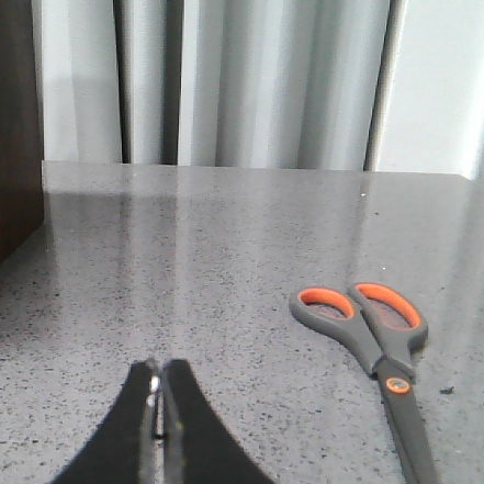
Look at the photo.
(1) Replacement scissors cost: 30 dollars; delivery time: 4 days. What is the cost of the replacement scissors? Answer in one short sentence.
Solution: The replacement scissors cost 30 dollars.
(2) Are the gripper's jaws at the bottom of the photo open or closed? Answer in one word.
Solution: Closed
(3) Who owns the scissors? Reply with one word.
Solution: Unknown
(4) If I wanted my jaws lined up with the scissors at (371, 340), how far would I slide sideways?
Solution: Right: 120 mm
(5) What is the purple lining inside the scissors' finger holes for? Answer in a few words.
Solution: The lining is orange, not purple.
